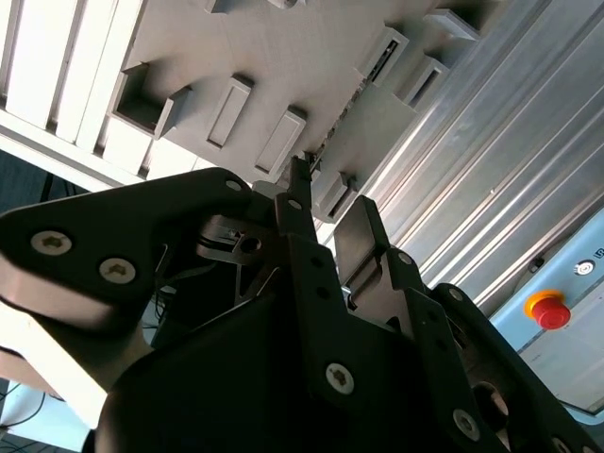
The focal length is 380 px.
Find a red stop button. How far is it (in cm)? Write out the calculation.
Pixel: (547, 309)
Edge pixels: (546, 290), (546, 329)
Apparent size = 329 - 290 = 39 px
Physical size: about 3.6 cm
Distance from the camera = focal length * physical size / apparent size = 380 * 3.6 / 39 = 35.1 cm
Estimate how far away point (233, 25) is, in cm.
26.1
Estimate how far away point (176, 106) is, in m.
0.27
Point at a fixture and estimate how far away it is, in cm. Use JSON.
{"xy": [229, 111], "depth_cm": 28.4}
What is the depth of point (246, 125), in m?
0.30
